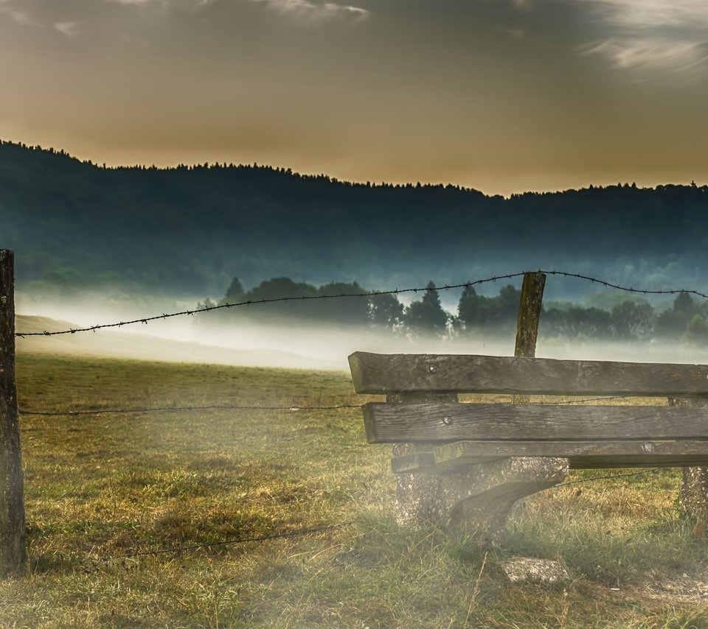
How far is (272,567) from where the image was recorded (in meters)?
6.29

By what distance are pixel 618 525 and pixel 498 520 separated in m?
2.09

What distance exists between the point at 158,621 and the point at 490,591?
2.42 m

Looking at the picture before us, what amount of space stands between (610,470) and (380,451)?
485 centimetres

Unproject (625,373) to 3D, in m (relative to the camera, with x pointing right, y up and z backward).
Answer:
(2.26, -0.49, -6.31)

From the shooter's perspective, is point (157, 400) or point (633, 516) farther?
point (157, 400)

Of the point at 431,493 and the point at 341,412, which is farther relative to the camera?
the point at 341,412

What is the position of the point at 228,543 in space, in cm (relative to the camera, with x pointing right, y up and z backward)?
(-125, -227, -752)

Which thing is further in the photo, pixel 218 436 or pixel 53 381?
pixel 53 381

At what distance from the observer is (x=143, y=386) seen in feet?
138

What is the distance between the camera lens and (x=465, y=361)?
19.1 ft

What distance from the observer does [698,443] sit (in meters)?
6.54

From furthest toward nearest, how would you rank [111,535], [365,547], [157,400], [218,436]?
[157,400] > [218,436] > [111,535] > [365,547]

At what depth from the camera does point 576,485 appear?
10.3 meters

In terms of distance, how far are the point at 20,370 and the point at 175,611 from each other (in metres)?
53.6

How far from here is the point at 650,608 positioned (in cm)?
575

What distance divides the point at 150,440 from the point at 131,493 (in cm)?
784

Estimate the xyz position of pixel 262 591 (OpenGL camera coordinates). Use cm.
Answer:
(-69, -208, -571)

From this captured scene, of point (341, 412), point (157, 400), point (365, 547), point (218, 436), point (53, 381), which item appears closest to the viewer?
point (365, 547)

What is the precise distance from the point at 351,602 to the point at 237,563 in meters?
1.56

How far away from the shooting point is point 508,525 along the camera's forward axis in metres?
6.91

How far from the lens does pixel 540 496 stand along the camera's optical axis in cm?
893

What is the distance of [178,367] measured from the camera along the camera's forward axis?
7194cm
